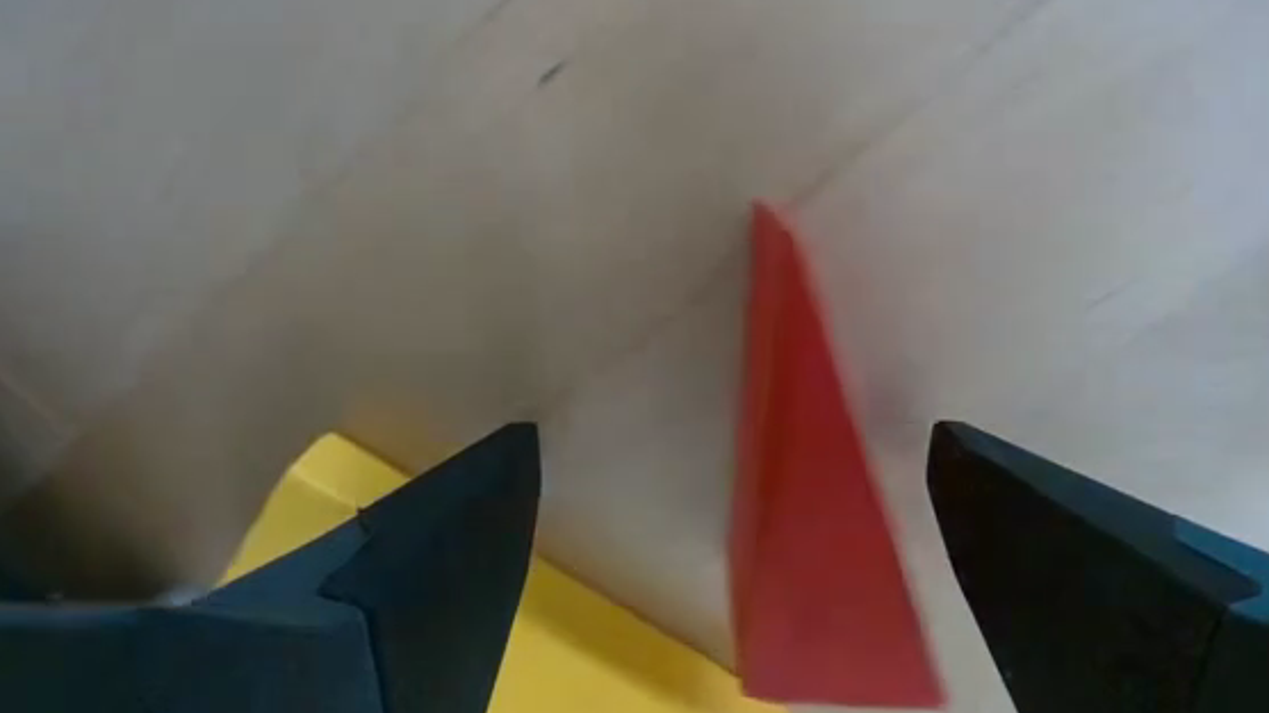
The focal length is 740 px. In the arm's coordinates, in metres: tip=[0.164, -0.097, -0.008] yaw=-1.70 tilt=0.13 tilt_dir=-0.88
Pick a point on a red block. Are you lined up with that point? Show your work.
Red block: pixel (825, 623)
Where the gripper would land: (705, 418)
Error right in the picture ~ 0.021 m
Error up in the picture ~ -0.038 m
Picture right, in the arm's axes = (cos(yaw), sin(yaw)) = (cos(-1.70), sin(-1.70)) = (-0.129, -0.992)
Picture up, in the arm's axes = (-sin(yaw), cos(yaw)) = (0.992, -0.129)
Move = error right * picture right + error up * picture up = 0.021 * (-0.129, -0.992) + (-0.038) * (0.992, -0.129) = (-0.040, -0.016) m
New position = tip + move = (0.164, -0.097) + (-0.040, -0.016) = (0.124, -0.113) m
Distance to move = sqrt((-0.040)**2 + (-0.016)**2) = 0.043 m
Lined up (within 0.02 m)? 0.043 >= 0.02, so no
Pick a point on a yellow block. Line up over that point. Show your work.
Yellow block: pixel (598, 675)
Where the gripper would land: (705, 418)
Error right in the picture ~ -0.020 m
Error up in the picture ~ -0.043 m
Picture right, in the arm's axes = (cos(yaw), sin(yaw)) = (cos(-1.70), sin(-1.70)) = (-0.129, -0.992)
Picture up, in the arm's axes = (-sin(yaw), cos(yaw)) = (0.992, -0.129)
Move = error right * picture right + error up * picture up = -0.020 * (-0.129, -0.992) + (-0.043) * (0.992, -0.129) = (-0.040, 0.025) m
New position = tip + move = (0.164, -0.097) + (-0.040, 0.025) = (0.124, -0.072) m
Distance to move = sqrt((-0.040)**2 + 0.025**2) = 0.047 m
Lined up already (within 0.02 m)? 0.047 >= 0.02, so no
